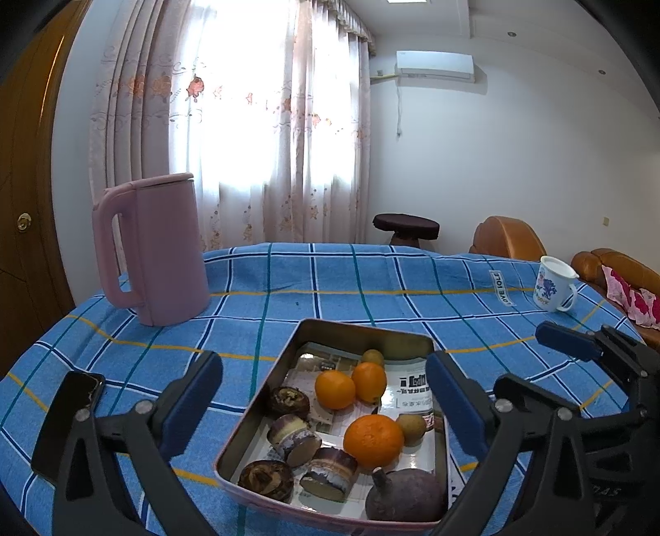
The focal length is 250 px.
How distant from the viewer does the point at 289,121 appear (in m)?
1.206

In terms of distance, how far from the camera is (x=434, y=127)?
6.581 ft

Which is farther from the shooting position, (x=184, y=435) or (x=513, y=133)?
(x=513, y=133)

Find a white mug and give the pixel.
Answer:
[553,288]

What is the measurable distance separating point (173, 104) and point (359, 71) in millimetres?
1931

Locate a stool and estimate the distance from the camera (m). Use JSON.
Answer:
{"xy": [406, 224], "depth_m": 2.025}

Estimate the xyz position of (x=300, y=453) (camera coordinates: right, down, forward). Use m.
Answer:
(-0.017, 0.125, 0.153)

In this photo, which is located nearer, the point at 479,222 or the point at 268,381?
the point at 268,381

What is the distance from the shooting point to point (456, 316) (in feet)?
1.214

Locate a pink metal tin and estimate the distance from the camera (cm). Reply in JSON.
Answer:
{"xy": [264, 396], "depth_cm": 19.0}

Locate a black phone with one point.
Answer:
[66, 424]

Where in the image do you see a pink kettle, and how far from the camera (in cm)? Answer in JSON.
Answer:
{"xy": [154, 251], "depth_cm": 28.6}

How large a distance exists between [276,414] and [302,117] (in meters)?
1.638

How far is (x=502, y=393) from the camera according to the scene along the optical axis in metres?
0.099

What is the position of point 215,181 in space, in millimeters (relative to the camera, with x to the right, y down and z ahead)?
(-488, -455, 1004)

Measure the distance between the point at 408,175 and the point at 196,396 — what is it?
2.691 meters

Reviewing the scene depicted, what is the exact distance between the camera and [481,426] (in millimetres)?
58

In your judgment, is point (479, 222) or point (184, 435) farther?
point (479, 222)

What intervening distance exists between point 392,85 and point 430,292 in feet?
8.777

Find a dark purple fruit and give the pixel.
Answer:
[406, 499]

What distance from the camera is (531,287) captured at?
443mm

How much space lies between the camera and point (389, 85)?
2.007m

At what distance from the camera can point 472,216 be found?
2.155 m
